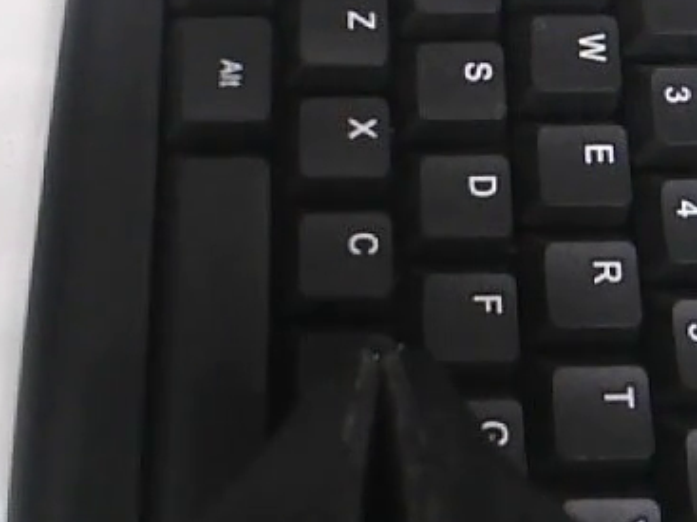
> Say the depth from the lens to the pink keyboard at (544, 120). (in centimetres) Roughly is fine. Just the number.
pink keyboard not visible
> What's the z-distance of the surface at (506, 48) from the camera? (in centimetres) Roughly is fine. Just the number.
16
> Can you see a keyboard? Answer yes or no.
yes
